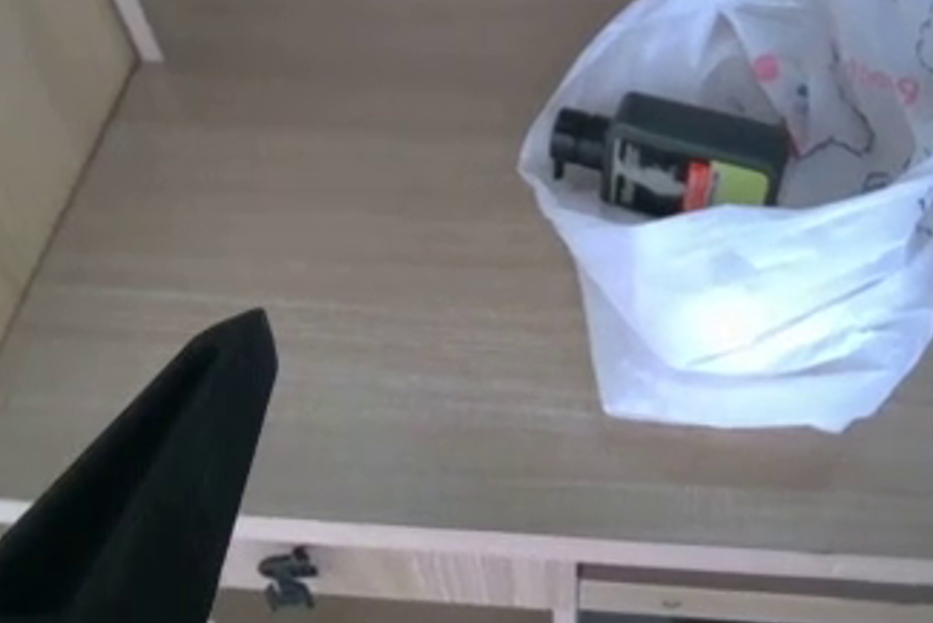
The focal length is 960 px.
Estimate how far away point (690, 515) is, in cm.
44.2
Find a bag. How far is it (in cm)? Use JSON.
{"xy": [839, 24], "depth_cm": 57.6}
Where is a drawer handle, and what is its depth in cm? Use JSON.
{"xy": [282, 569], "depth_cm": 47.9}
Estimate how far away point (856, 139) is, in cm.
56.4
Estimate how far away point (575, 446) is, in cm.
46.3
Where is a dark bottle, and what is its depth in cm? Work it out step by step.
Pixel: (678, 156)
Endpoints: (552, 133), (779, 184)
Size in pixels = sqrt((779 - 552)**2 + (184 - 133)**2) = 233 px
True size ~ 12.6 cm
Distance = focal length * true size / size in pixels = 960 * 12.6 / 233 = 51.9 cm
